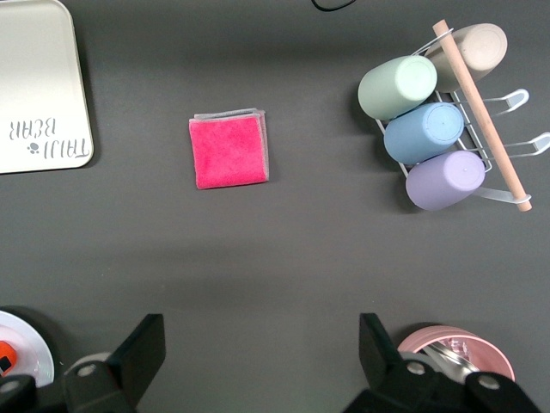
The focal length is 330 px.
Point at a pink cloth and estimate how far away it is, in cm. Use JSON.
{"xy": [228, 139], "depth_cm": 54.1}
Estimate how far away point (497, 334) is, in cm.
60.3
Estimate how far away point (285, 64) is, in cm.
53.5
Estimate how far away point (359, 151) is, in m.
0.556
